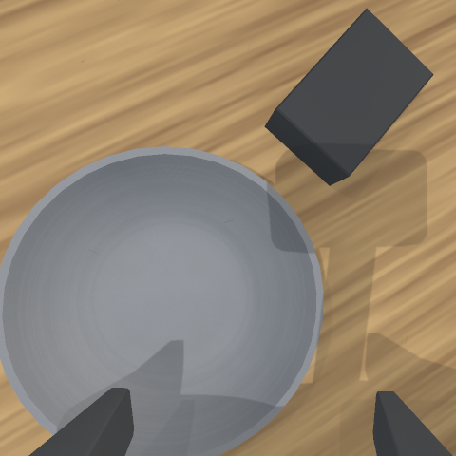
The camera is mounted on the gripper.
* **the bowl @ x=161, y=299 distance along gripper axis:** 0.070 metres
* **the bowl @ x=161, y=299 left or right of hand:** Left
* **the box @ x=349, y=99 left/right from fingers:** Right by 0.037 metres
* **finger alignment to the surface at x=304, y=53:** Right by 0.018 metres, up by 0.107 metres
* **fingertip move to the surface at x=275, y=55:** Right by 0.003 metres, up by 0.106 metres, forward by 0.128 metres
